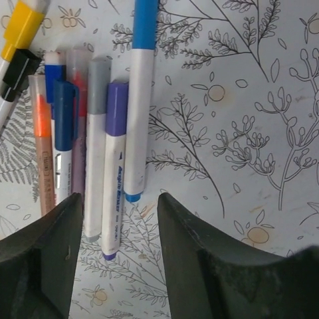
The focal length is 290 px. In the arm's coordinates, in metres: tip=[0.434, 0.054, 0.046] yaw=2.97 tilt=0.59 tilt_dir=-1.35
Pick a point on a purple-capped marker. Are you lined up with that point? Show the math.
Purple-capped marker: at (114, 165)
Where the gripper would land: (134, 173)
Error right in the picture ~ -0.013 m
Error up in the picture ~ 0.004 m
Picture right, in the arm's axes = (cos(yaw), sin(yaw)) = (cos(2.97), sin(2.97)) = (-0.985, 0.171)
Picture up, in the arm's axes = (-sin(yaw), cos(yaw)) = (-0.171, -0.985)
Move = error right * picture right + error up * picture up = -0.013 * (-0.985, 0.171) + 0.004 * (-0.171, -0.985) = (0.012, -0.006) m
Goal = tip + move = (0.434, 0.054) + (0.012, -0.006) = (0.446, 0.048) m
Length of the move = sqrt(0.012**2 + (-0.006)**2) = 0.013 m
Lined up (within 0.02 m)? 0.013 < 0.02, so yes
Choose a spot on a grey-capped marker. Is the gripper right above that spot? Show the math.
Grey-capped marker: at (95, 154)
Where the gripper would land: (134, 173)
Error right in the picture ~ -0.024 m
Error up in the picture ~ 0.012 m
Picture right, in the arm's axes = (cos(yaw), sin(yaw)) = (cos(2.97), sin(2.97)) = (-0.985, 0.171)
Picture up, in the arm's axes = (-sin(yaw), cos(yaw)) = (-0.171, -0.985)
Move = error right * picture right + error up * picture up = -0.024 * (-0.985, 0.171) + 0.012 * (-0.171, -0.985) = (0.022, -0.016) m
Goal = tip + move = (0.434, 0.054) + (0.022, -0.016) = (0.456, 0.038) m
Length of the move = sqrt(0.022**2 + (-0.016)**2) = 0.027 m
Lined up (within 0.02 m)? 0.027 >= 0.02, so no
